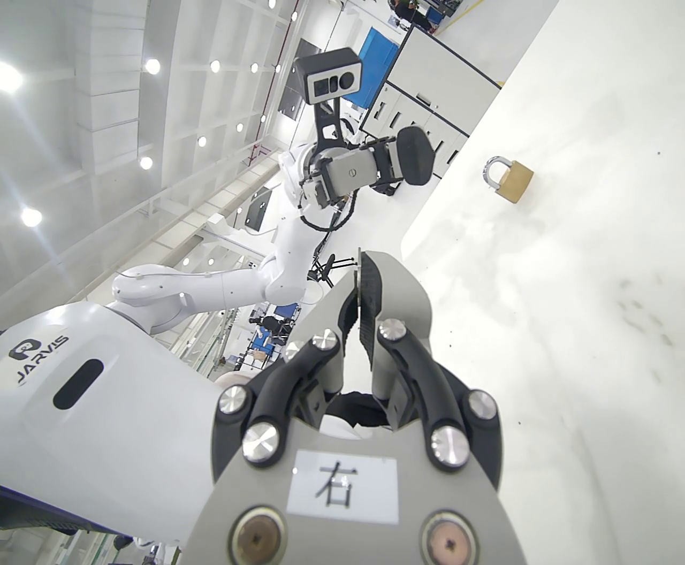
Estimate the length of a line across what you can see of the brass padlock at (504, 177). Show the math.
Physical span: about 4.3 cm
Endpoints: (496, 191), (515, 161)
Span in the image = sqrt((515 - 496)^2 + (191 - 161)^2) = 36 px
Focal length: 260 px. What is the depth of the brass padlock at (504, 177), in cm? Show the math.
Distance from the camera = focal length * physical span / span in the image = 260 * 4.3 / 36 = 31.1 cm
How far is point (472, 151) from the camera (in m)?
0.493
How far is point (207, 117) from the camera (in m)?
4.215
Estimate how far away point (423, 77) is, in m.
1.640
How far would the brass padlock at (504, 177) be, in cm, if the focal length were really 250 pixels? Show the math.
Distance from the camera = focal length * physical span / span in the image = 250 * 4.3 / 36 = 29.9 cm
